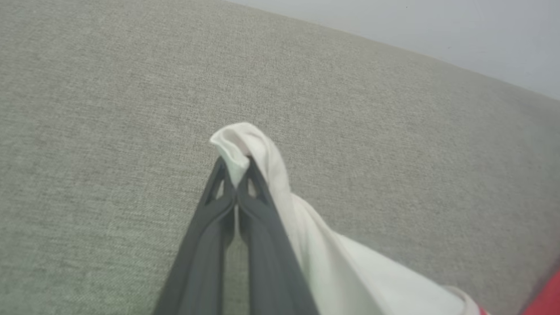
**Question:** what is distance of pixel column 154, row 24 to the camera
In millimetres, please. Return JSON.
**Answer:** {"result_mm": 229}

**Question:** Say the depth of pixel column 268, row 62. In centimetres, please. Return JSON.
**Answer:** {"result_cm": 23.9}

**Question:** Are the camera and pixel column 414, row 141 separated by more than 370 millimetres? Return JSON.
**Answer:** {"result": false}

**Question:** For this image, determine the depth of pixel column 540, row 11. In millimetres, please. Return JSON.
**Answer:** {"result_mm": 513}

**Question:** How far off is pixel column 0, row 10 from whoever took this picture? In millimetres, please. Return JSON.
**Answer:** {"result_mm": 184}

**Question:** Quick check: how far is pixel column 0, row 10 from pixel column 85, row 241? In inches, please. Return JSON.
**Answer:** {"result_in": 8.6}

